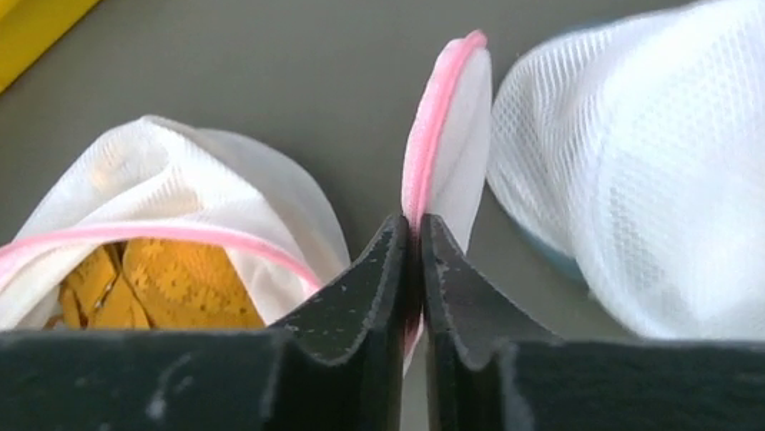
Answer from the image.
Input: Should the camera swing right or left to carry the laundry bag at pixel column 158, row 179 away from the centre of the view?
Output: right
Input: After a pan to centre the laundry bag at pixel column 158, row 179 that goes twice as far as needed, on which side of centre does the laundry bag at pixel column 158, row 179 end up, right or left?
Output: right
